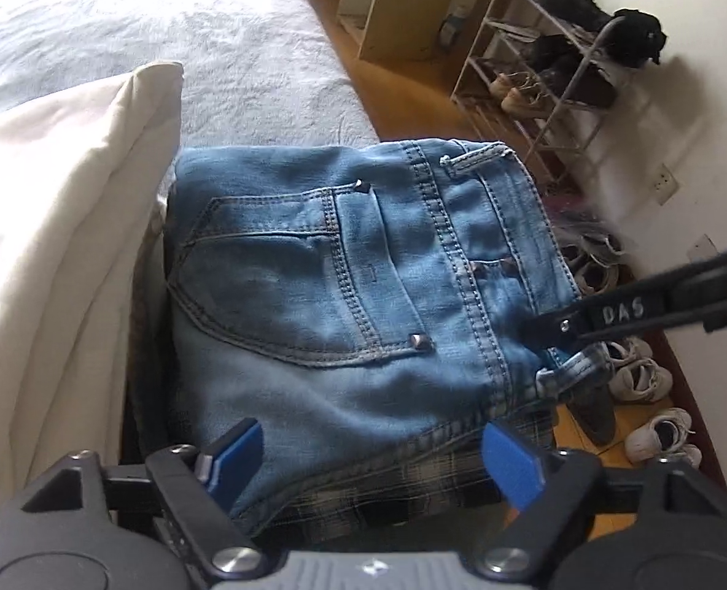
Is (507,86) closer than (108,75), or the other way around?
(108,75)

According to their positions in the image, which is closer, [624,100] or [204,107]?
[204,107]

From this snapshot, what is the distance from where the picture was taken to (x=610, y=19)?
824 millimetres

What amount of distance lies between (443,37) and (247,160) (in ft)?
5.307

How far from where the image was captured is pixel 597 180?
1249 millimetres

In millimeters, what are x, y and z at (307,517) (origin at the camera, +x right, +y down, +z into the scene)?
(-26, 101, 192)

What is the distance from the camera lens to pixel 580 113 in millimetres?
1209

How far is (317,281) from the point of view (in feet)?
0.724

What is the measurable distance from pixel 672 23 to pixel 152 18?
1.175 meters

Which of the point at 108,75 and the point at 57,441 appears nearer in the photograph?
the point at 57,441

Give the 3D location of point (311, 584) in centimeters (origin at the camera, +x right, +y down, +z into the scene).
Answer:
(-0.8, 4.1, 5.6)

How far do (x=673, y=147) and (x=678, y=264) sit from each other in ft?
1.026

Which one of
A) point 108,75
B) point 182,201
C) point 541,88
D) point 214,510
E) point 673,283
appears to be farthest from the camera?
point 541,88

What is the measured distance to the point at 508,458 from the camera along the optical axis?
0.342ft

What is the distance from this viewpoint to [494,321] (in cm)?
22.0

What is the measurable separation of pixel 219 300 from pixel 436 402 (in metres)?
0.108

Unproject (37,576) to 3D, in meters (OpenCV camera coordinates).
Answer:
(-0.050, 0.042, 0.047)

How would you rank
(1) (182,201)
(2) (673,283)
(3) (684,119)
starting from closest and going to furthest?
1. (2) (673,283)
2. (1) (182,201)
3. (3) (684,119)

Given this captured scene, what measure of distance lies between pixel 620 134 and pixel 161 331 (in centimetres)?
133.0

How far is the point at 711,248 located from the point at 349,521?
3.807 ft

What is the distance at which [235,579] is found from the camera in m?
0.057

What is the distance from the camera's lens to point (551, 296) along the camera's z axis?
23.0 centimetres

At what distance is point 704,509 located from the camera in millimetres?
66
